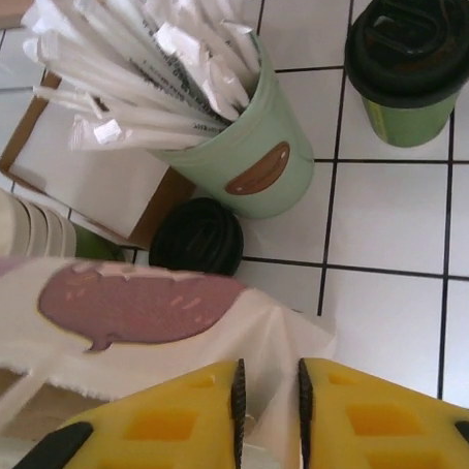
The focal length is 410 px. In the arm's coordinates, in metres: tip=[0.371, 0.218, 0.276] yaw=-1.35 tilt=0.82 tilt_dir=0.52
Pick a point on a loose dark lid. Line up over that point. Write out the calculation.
Loose dark lid: at (195, 238)
Spot straight below the gripper: (367, 364)
Gap right in the image ~ -0.146 m
Gap up in the image ~ 0.116 m
Image right, in the arm's axes = (cos(yaw), sin(yaw)) = (cos(-1.35), sin(-1.35)) = (0.219, -0.976)
Image up, in the arm's axes = (-sin(yaw), cos(yaw)) = (0.976, 0.219)
Move = gap right * image right + gap up * image up = -0.146 * (0.219, -0.976) + 0.116 * (0.976, 0.219) = (0.081, 0.168) m
Target = tip + move = (0.371, 0.218) + (0.081, 0.168) = (0.452, 0.386) m
Length of the move = sqrt(0.081**2 + 0.168**2) = 0.187 m
Lined up already (within 0.02 m)? 0.187 >= 0.02, so no
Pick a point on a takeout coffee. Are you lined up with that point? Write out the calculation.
Takeout coffee: at (412, 62)
Spot straight below the gripper: (367, 364)
Gap right in the image ~ 0.055 m
Gap up in the image ~ 0.182 m
Image right, in the arm's axes = (cos(yaw), sin(yaw)) = (cos(-1.35), sin(-1.35)) = (0.219, -0.976)
Image up, in the arm's axes = (-sin(yaw), cos(yaw)) = (0.976, 0.219)
Move = gap right * image right + gap up * image up = 0.055 * (0.219, -0.976) + 0.182 * (0.976, 0.219) = (0.190, -0.014) m
Target = tip + move = (0.371, 0.218) + (0.190, -0.014) = (0.561, 0.204) m
Length of the move = sqrt(0.190**2 + (-0.014)**2) = 0.191 m
Lined up (within 0.02 m)? 0.191 >= 0.02, so no
